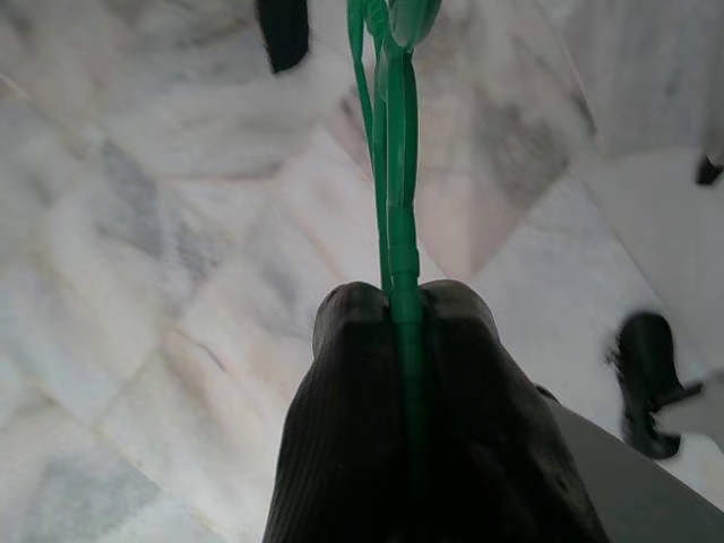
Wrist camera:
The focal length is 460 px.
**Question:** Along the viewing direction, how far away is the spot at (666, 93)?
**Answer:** About 638 mm

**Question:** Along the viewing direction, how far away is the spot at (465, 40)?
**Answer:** About 664 mm

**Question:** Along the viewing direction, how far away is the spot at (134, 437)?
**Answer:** About 682 mm

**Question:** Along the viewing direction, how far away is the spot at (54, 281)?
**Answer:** About 707 mm

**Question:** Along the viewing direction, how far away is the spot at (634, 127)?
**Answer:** About 639 mm

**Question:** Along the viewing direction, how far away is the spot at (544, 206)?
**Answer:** About 644 mm

